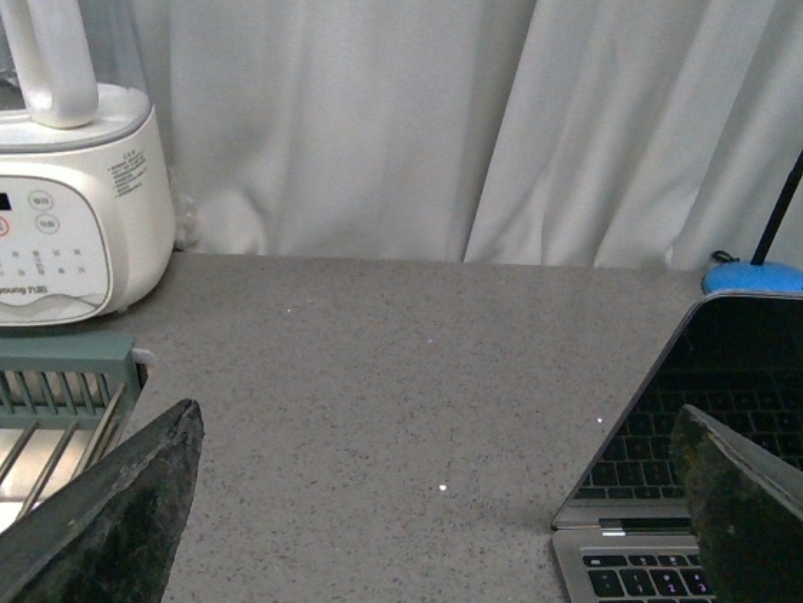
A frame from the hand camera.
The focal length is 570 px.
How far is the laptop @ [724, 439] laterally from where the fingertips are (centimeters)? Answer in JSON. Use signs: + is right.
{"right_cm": 4.1}
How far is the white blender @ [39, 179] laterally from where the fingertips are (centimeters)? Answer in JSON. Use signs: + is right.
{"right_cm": -26.4}
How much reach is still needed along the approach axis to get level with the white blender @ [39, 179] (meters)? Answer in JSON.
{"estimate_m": 0.337}
